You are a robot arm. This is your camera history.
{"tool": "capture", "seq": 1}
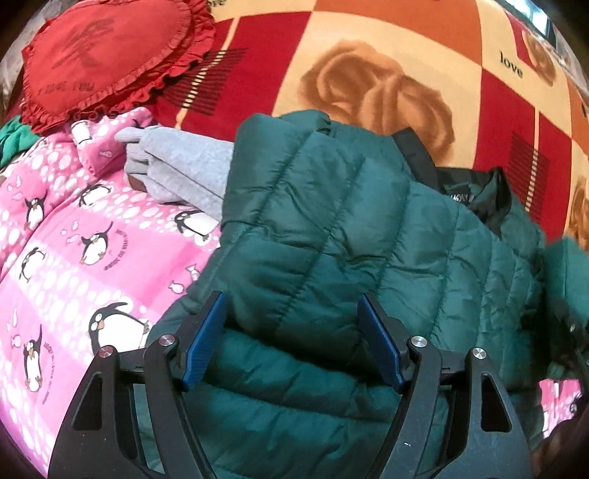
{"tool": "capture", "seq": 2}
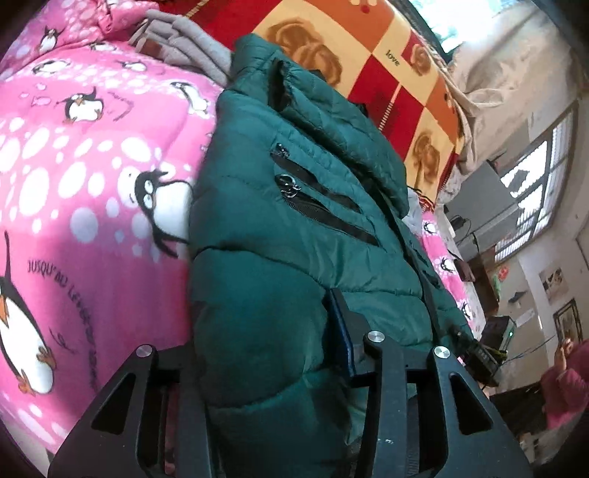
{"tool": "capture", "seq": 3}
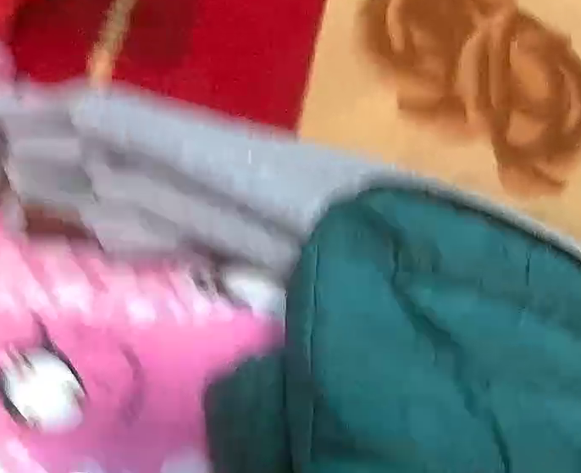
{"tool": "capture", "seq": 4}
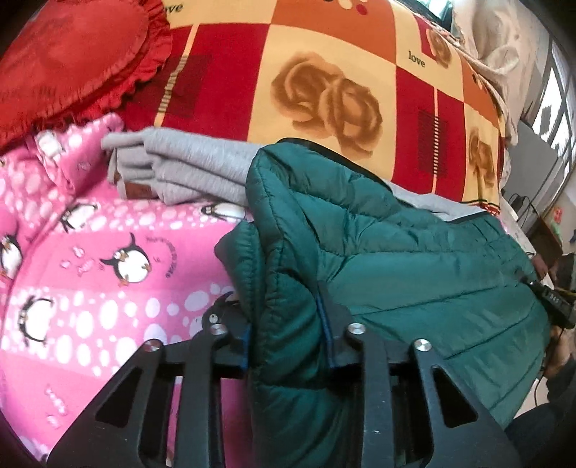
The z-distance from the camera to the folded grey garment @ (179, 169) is 0.210 meters.
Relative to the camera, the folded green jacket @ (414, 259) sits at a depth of 0.168 meters.
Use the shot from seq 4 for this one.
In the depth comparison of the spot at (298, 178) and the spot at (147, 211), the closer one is the spot at (298, 178).
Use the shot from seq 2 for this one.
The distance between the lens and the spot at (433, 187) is 0.674 meters.
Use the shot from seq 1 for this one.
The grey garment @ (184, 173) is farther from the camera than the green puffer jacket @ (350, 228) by 0.054 meters.
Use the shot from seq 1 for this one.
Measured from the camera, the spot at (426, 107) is 0.208 meters away.
